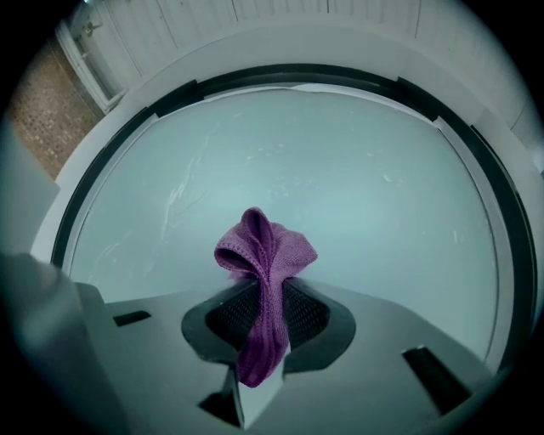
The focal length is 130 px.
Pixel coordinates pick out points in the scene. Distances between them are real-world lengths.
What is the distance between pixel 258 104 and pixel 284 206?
0.38 meters

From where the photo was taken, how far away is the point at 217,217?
16.7 centimetres

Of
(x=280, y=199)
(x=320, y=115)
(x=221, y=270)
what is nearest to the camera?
(x=221, y=270)

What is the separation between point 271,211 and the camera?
0.524 feet

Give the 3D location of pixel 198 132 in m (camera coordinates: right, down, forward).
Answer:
(-0.208, -0.234, 0.297)

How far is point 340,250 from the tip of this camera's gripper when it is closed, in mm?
87

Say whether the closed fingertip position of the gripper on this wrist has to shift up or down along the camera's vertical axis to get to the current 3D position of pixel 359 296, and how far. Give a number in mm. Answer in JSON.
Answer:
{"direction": "down", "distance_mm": 38}

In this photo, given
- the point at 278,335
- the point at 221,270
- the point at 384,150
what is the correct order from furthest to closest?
the point at 384,150
the point at 221,270
the point at 278,335

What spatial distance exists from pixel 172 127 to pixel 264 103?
1.264ft

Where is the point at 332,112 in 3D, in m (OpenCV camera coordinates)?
(0.157, -0.266, 0.260)

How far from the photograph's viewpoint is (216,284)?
0.13 m

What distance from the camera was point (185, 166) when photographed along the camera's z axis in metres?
0.23

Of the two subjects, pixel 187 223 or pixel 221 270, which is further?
pixel 187 223

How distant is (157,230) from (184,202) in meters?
0.07

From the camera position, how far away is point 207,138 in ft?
0.88

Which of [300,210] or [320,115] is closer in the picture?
[300,210]

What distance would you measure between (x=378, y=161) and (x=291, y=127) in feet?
0.59

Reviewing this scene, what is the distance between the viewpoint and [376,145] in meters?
0.19

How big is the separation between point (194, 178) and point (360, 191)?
0.27m

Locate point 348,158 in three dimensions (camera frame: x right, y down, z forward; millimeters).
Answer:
(128, -95, 184)

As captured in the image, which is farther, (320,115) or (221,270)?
(320,115)

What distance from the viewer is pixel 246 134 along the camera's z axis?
0.810 feet

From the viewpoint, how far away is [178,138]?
0.31 metres

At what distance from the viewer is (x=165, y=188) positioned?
0.700 feet

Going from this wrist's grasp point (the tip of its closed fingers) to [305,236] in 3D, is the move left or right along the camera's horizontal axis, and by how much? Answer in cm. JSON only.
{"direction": "right", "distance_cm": 4.5}

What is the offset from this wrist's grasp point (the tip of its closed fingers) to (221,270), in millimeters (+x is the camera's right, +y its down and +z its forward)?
(-51, 11, 30)

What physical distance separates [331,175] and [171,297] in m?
0.28
